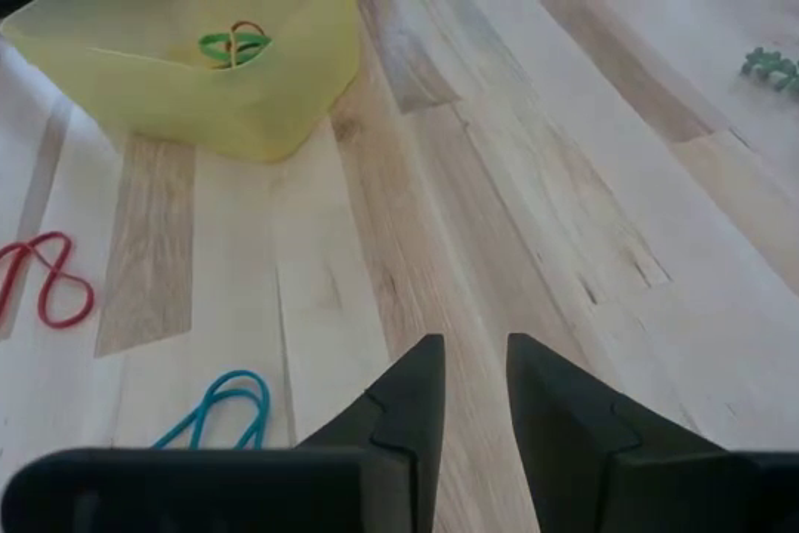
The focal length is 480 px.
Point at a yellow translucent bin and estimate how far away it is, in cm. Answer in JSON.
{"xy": [267, 96], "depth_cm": 27.5}
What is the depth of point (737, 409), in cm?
18.2
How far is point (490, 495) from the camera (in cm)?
17.4
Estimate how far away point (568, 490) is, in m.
0.072
